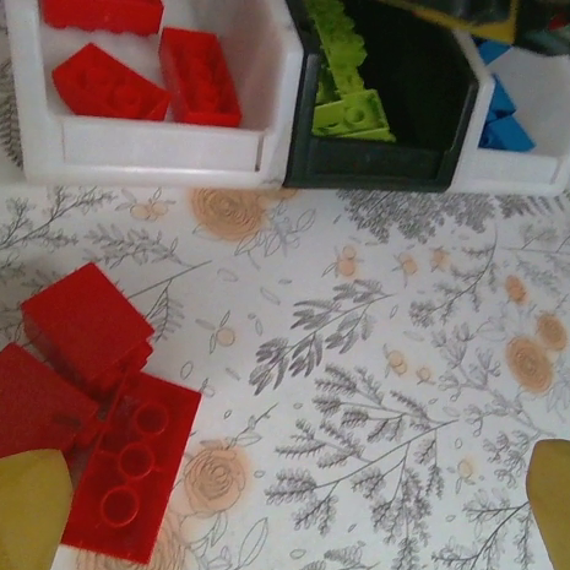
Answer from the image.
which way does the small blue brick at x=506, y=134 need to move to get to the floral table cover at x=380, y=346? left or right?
left

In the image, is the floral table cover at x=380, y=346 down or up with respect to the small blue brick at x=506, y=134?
down

